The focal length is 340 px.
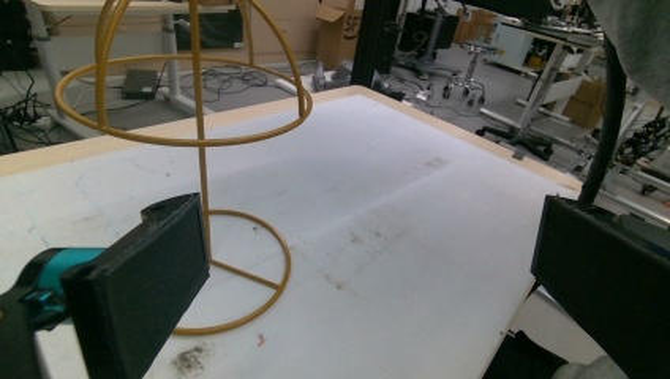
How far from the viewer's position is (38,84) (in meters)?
1.691

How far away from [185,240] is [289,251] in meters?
0.299

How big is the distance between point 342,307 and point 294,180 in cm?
21.8

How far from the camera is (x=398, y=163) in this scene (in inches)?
23.00

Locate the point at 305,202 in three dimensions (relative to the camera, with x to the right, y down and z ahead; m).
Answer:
(-0.036, 0.019, 0.448)

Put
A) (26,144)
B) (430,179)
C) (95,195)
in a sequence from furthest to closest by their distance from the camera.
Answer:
1. (26,144)
2. (430,179)
3. (95,195)

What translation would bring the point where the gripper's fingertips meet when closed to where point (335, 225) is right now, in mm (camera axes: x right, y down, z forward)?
(-8, 38, 306)

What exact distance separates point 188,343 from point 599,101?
3825 millimetres

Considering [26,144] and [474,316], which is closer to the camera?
[474,316]

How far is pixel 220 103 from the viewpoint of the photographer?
208.1 centimetres

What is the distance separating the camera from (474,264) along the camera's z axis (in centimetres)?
39.9

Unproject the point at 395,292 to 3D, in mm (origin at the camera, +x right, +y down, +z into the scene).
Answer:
(63, 105, 344)

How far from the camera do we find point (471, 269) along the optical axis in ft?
1.282

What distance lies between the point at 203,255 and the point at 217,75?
8.846 ft

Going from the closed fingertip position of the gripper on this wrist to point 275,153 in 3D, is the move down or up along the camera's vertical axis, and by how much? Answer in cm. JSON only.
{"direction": "up", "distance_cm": 6.2}

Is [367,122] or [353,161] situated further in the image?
[367,122]

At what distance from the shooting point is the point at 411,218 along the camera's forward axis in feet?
1.497

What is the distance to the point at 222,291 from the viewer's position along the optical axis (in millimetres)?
313

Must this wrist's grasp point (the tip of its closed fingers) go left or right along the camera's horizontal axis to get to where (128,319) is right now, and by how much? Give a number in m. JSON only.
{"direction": "left", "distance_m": 0.046}

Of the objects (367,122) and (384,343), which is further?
(367,122)

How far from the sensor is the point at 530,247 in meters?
0.447

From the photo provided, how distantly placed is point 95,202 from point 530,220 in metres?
0.574

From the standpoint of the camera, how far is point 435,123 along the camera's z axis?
78.5cm

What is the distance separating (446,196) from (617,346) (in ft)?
1.521

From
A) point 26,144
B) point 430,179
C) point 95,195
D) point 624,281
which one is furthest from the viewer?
point 26,144

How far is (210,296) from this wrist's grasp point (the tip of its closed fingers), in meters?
0.246

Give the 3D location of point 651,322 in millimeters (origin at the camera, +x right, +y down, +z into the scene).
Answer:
(59, 25, 63)
